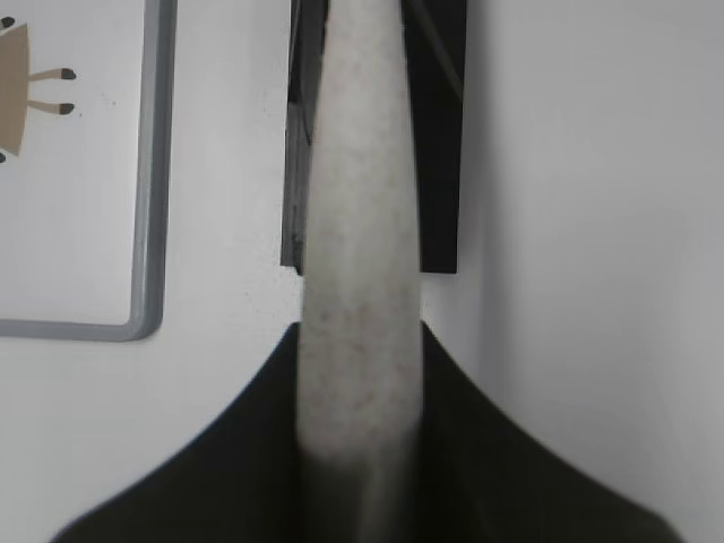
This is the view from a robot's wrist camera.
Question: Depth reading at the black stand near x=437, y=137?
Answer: 0.239 m

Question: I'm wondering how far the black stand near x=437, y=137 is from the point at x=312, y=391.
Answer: 0.171 m

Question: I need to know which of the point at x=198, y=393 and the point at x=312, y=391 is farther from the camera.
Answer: The point at x=198, y=393

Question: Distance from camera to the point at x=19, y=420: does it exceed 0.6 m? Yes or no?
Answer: No

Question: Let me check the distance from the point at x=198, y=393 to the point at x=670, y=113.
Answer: 0.237 m

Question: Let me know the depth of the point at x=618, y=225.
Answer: 0.237 m

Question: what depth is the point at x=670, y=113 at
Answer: 0.236 m

